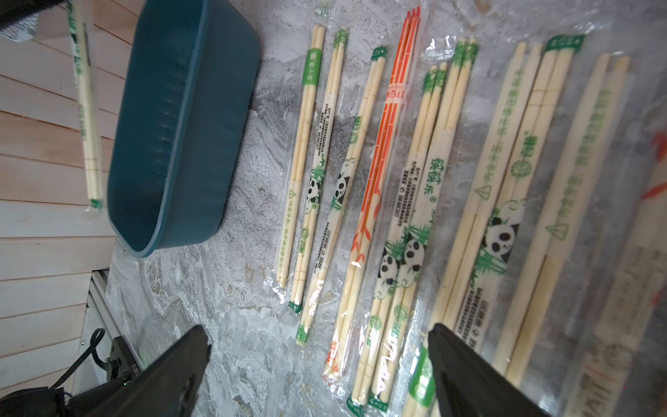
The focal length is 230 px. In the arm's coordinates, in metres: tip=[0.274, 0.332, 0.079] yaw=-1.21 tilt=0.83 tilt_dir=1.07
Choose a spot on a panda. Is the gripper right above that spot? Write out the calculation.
Panda: pixel (341, 186)
Going straight down, the gripper lands at: (381, 305)
Gap right in the image ≈ -0.026 m
Gap up in the image ≈ 0.073 m
Image right, in the arm's axes = (cos(yaw), sin(yaw)) = (cos(-1.21), sin(-1.21)) = (0.353, -0.936)
Image up, in the arm's axes = (-sin(yaw), cos(yaw)) = (0.936, 0.353)
Move = gap right * image right + gap up * image up = -0.026 * (0.353, -0.936) + 0.073 * (0.936, 0.353) = (0.059, 0.050) m
New position = tip + move = (0.274, 0.332) + (0.059, 0.050) = (0.333, 0.382) m
Length of the move = sqrt(0.059^2 + 0.050^2) = 0.077 m
Lined up (within 0.02 m)? 0.077 >= 0.02, so no
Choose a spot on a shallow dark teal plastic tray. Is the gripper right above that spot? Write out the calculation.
Shallow dark teal plastic tray: pixel (184, 209)
Going straight down, the gripper lands at: (381, 305)
Gap right in the image ≈ -0.157 m
Gap up in the image ≈ 0.060 m
Image right, in the arm's axes = (cos(yaw), sin(yaw)) = (cos(-1.21), sin(-1.21)) = (0.353, -0.936)
Image up, in the arm's axes = (-sin(yaw), cos(yaw)) = (0.936, 0.353)
Move = gap right * image right + gap up * image up = -0.157 * (0.353, -0.936) + 0.060 * (0.936, 0.353) = (0.001, 0.168) m
New position = tip + move = (0.274, 0.332) + (0.001, 0.168) = (0.275, 0.500) m
Length of the move = sqrt(0.001^2 + 0.168^2) = 0.168 m
Lined up (within 0.02 m)? 0.168 >= 0.02, so no
